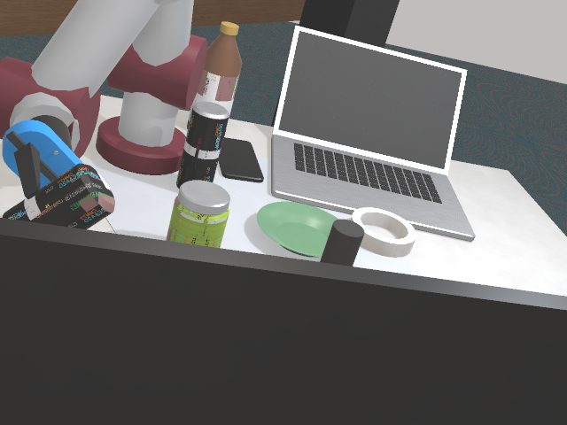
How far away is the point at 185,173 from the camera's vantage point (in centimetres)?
107.0

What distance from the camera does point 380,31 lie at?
2.211 metres

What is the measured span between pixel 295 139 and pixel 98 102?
436 mm

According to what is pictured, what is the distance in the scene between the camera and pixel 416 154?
138.5 centimetres

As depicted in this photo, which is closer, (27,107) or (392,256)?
(27,107)

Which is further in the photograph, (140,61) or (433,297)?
(140,61)

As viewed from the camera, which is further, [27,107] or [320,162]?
[320,162]

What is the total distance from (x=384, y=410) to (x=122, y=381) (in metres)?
0.213

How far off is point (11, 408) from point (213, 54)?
0.797 m

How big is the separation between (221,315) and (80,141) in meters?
0.536

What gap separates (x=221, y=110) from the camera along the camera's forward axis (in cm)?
104.7

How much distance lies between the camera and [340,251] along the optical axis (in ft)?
3.066

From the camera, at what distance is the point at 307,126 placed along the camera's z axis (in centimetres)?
135.5

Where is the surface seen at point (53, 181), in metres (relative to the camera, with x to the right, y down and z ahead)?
(-0.241, -0.032, 0.769)

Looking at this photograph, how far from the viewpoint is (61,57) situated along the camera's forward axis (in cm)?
92.1

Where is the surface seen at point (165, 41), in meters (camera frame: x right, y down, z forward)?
(-0.162, -0.235, 1.005)

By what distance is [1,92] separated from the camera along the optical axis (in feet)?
3.030
